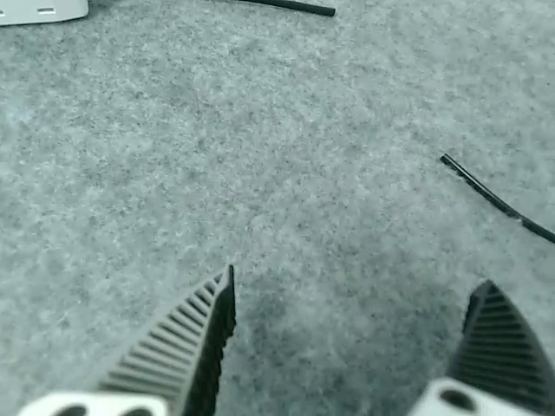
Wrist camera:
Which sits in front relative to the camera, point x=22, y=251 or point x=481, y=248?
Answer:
point x=22, y=251
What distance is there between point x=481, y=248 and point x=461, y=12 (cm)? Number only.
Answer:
15.9
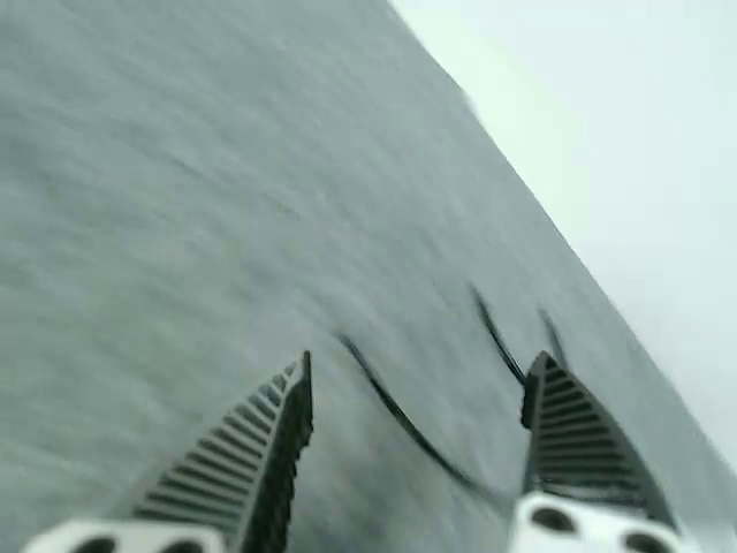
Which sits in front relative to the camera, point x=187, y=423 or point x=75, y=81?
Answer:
point x=187, y=423
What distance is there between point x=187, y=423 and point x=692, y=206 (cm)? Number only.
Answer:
40.3
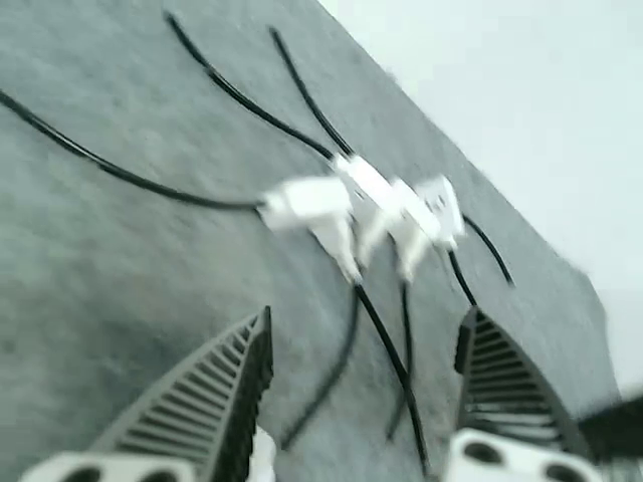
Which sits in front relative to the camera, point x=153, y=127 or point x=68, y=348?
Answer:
point x=68, y=348
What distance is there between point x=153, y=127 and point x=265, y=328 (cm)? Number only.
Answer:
15.2
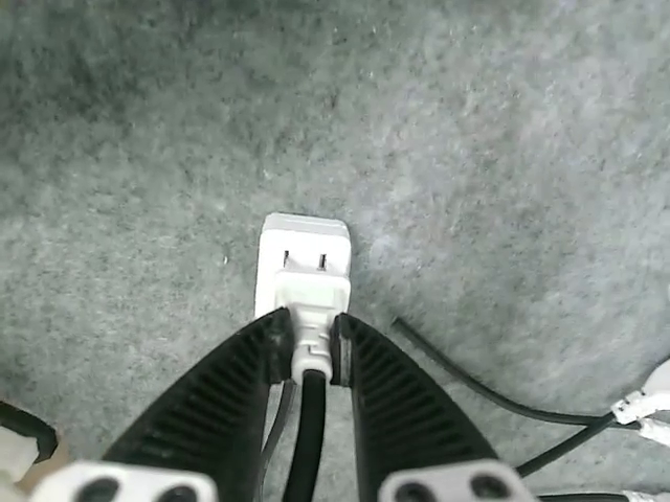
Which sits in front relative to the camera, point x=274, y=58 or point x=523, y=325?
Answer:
point x=274, y=58
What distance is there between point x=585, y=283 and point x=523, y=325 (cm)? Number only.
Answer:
2.8
